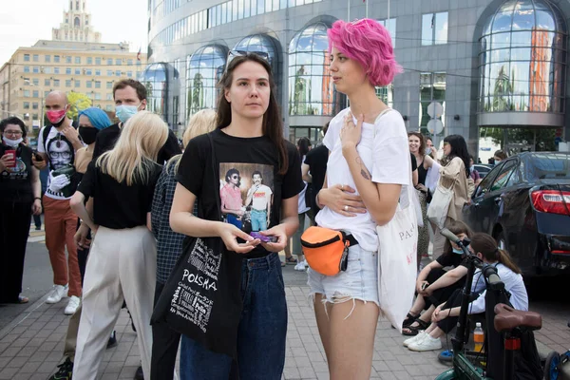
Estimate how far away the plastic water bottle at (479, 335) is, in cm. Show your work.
Edges: (478, 322), (478, 352)
Actual size ≈ 22.8 cm
Size in pixels = 352 − 322 = 30 px
Focal length ≈ 590 px
Distance from the camera = focal length × actual size ÷ size in pixels = 590 × 22.8 ÷ 30 = 448.4 cm
